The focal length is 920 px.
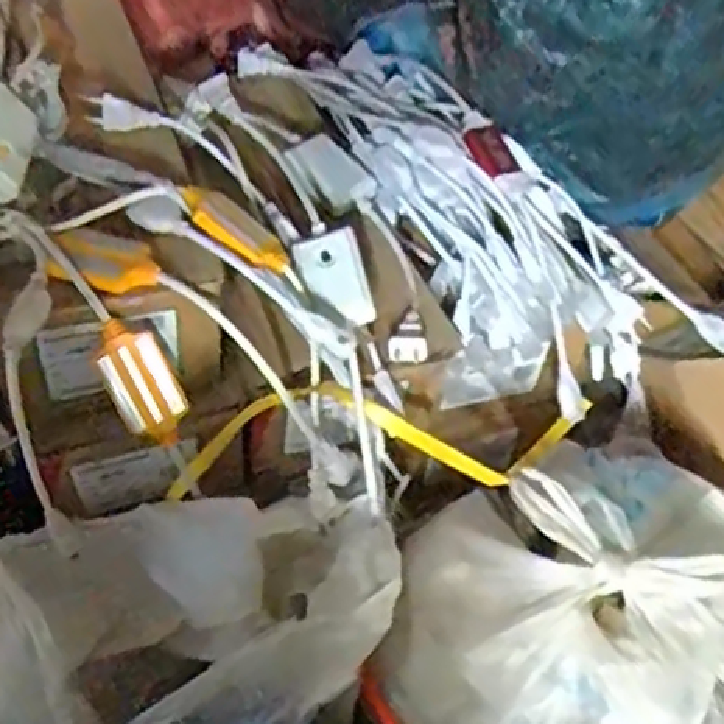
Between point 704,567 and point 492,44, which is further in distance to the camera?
point 492,44

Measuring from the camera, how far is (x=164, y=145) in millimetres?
751

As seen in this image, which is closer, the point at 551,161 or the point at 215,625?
the point at 215,625

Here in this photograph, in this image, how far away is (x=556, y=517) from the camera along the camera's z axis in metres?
0.61

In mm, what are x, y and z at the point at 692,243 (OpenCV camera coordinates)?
(381, -134, 1141)

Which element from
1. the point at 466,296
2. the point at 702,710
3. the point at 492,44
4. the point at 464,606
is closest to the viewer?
the point at 702,710

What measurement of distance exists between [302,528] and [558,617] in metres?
0.19

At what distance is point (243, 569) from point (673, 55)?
1.768ft

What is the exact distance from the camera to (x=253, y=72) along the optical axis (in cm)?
94.5

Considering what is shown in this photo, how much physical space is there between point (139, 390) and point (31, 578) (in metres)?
0.17

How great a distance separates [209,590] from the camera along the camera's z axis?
2.184 ft

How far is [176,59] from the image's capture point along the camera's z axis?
3.185 feet

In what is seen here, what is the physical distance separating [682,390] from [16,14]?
0.70 m

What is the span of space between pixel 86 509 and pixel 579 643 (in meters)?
0.35

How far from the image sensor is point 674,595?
1.969ft

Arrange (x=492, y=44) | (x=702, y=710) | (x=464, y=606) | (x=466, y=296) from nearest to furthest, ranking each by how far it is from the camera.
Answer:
(x=702, y=710) < (x=464, y=606) < (x=466, y=296) < (x=492, y=44)

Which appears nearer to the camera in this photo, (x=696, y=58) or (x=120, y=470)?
(x=120, y=470)

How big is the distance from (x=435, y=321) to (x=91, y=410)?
0.867 ft

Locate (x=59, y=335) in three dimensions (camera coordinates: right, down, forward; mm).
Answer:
(-196, -17, 583)

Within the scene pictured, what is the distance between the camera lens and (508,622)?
0.61 meters

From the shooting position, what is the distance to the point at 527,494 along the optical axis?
24.12 inches

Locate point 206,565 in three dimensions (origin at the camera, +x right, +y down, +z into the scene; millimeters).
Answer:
(-116, 152, 665)

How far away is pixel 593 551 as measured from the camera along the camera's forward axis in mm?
604
